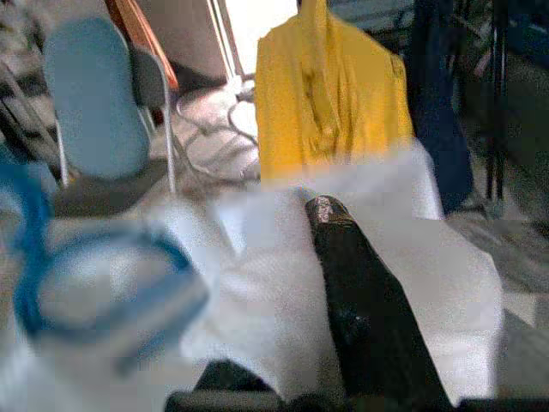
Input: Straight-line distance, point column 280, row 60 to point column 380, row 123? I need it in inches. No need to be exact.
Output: 10
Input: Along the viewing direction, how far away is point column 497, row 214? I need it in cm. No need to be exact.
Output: 111
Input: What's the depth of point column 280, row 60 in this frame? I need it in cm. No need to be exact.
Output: 70
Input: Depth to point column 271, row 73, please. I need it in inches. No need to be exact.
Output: 28
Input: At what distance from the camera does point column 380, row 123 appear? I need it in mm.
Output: 566
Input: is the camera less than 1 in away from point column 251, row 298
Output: no
